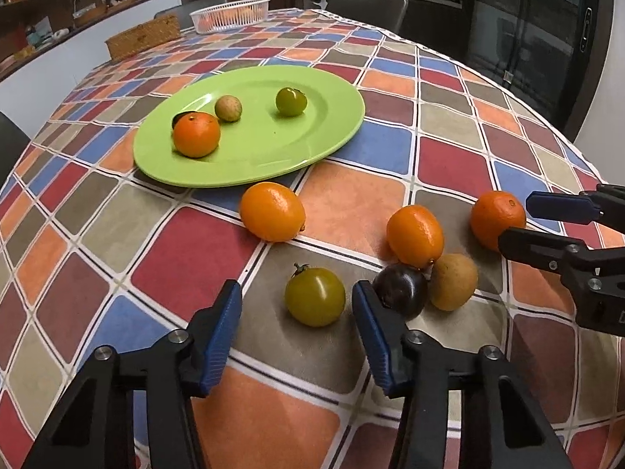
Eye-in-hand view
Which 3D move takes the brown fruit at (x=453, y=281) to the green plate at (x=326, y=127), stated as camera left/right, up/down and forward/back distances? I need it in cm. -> left: 5.0; up: 10.4; forward: 10.1
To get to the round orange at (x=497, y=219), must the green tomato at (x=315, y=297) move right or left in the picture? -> right
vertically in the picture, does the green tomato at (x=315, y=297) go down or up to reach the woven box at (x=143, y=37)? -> up
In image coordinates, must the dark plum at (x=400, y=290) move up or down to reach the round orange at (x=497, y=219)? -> up
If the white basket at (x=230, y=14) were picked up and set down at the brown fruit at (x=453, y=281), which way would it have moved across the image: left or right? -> right
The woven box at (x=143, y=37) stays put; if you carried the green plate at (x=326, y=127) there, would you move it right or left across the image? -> left
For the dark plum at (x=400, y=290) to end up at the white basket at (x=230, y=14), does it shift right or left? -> left
